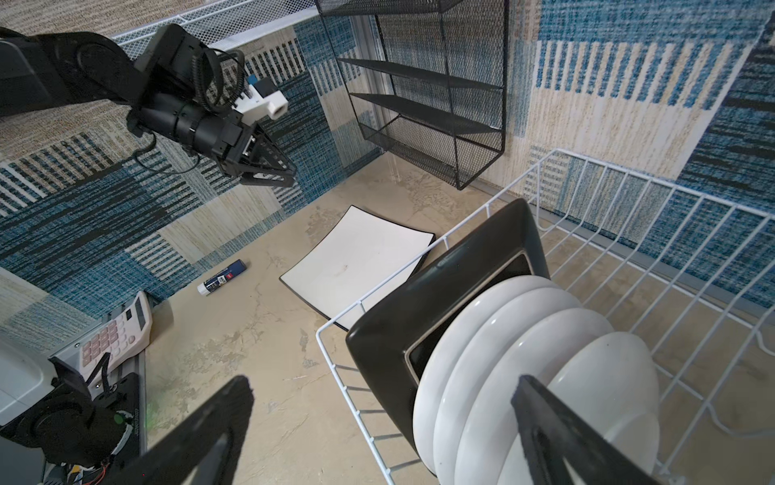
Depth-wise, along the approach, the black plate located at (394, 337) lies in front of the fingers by 9.1cm.
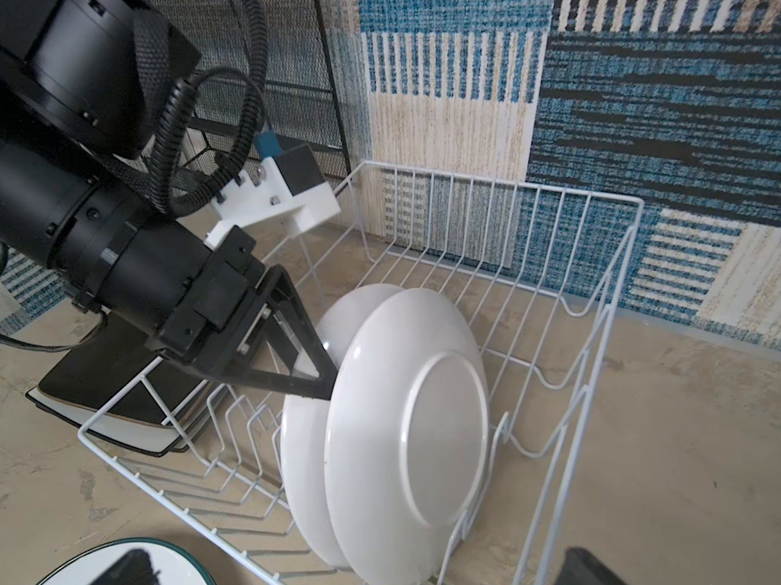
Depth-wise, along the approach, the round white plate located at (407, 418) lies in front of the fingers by 14.5cm.
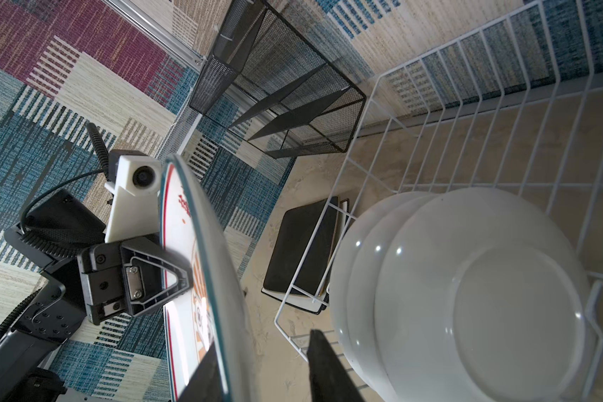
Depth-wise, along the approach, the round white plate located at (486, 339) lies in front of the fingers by 5.1cm.
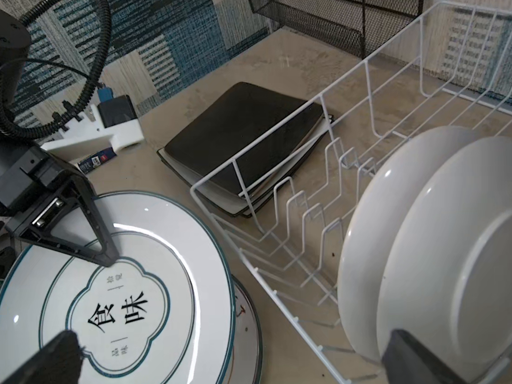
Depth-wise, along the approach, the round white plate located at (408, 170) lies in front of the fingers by 13.0cm.
